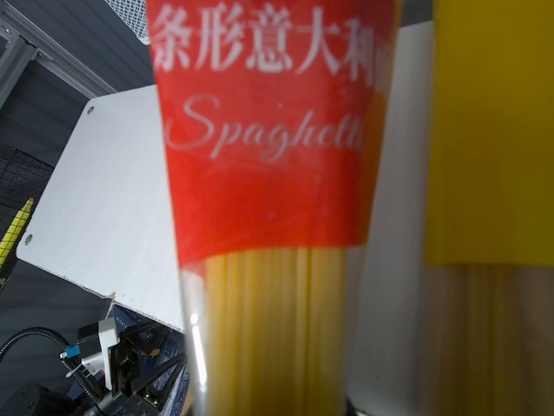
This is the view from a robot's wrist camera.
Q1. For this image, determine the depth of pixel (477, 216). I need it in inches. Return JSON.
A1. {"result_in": 3.4}

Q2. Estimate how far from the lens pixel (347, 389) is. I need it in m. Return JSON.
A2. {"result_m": 0.108}

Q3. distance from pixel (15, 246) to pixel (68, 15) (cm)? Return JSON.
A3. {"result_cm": 41.0}

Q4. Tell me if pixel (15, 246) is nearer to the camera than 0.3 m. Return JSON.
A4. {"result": false}

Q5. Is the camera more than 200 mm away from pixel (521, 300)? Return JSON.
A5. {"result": false}

